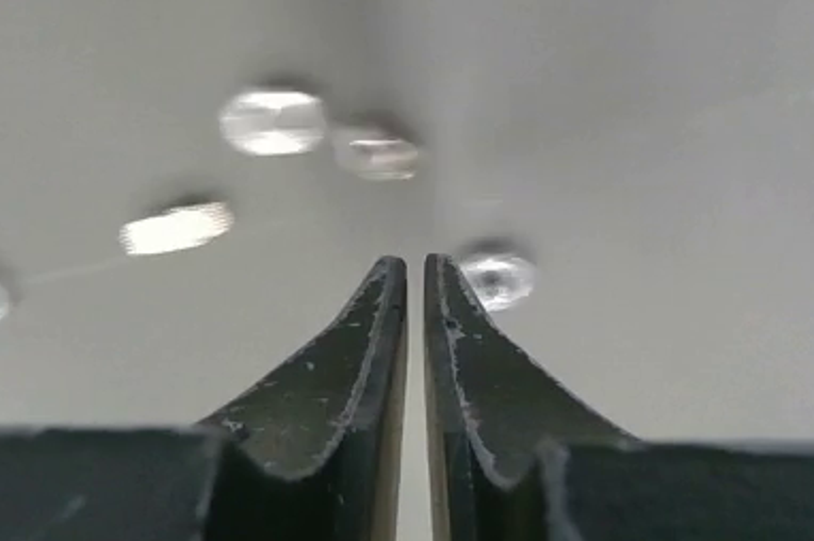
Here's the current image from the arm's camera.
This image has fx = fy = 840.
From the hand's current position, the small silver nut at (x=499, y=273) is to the right.
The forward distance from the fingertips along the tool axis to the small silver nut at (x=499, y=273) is 1.7 cm.
